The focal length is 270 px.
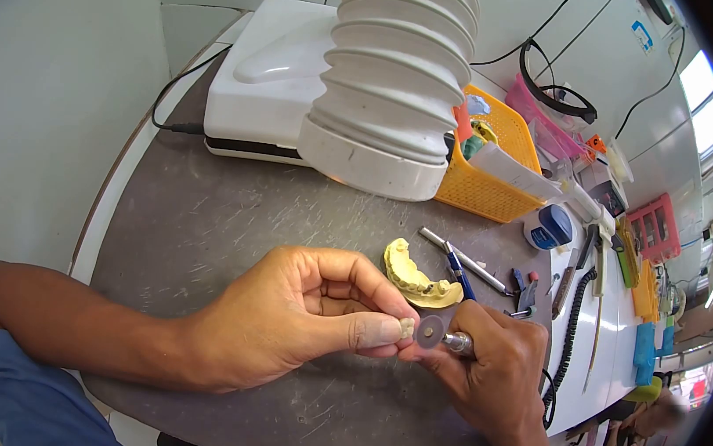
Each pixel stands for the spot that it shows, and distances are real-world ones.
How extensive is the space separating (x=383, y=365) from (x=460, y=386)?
6.7 cm

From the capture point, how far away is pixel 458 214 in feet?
0.867

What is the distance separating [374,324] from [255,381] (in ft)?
0.221

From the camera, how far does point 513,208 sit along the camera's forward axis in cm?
24.8

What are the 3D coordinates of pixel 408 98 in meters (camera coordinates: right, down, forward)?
(0.017, -0.039, 0.077)

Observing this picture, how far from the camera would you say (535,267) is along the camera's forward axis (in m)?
0.286

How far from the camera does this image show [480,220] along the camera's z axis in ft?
0.894

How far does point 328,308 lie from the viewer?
168 mm

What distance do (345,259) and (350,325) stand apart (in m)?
0.039

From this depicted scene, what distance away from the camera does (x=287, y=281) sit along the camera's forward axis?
13.7 centimetres

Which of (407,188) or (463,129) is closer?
(463,129)

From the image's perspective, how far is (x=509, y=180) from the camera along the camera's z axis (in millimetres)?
207

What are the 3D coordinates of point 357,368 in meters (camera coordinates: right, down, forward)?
(0.003, 0.110, 0.183)

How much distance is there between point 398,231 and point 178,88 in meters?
0.266

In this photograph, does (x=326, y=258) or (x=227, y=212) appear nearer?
(x=326, y=258)

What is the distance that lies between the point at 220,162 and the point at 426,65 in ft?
0.617

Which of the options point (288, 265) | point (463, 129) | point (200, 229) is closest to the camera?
point (288, 265)

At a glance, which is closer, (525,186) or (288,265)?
(288,265)

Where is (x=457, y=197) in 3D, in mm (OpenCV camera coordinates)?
(97, -25, 247)

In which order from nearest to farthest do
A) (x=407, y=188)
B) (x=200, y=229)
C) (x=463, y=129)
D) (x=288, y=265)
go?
(x=288, y=265) < (x=200, y=229) < (x=463, y=129) < (x=407, y=188)

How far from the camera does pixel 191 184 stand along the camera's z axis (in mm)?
188

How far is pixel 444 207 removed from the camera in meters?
0.260

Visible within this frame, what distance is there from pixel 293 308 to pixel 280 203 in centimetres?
10.3
